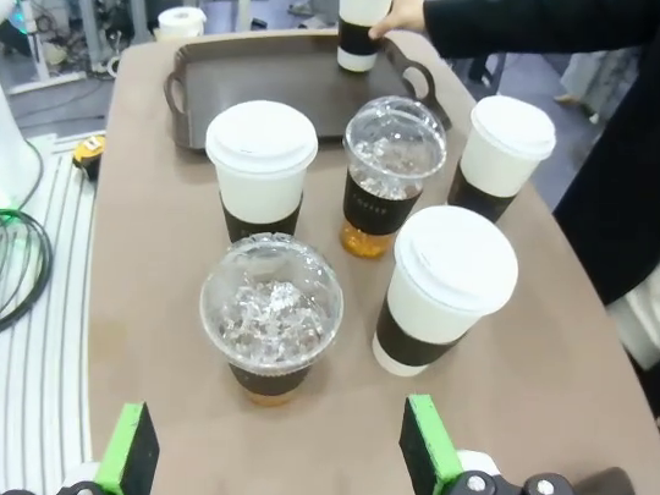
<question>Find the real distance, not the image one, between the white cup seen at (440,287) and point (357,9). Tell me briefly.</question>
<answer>Looks like 495 mm.</answer>
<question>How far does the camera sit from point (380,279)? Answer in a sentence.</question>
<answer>I'd say 470 mm.</answer>
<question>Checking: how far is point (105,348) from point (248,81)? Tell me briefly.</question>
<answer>Approximately 462 mm.</answer>
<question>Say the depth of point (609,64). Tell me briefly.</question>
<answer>2156 mm from the camera.</answer>
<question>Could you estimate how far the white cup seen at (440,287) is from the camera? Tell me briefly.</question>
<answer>Depth: 274 mm.</answer>
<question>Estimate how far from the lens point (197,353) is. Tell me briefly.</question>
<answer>Roughly 395 mm from the viewpoint.</answer>
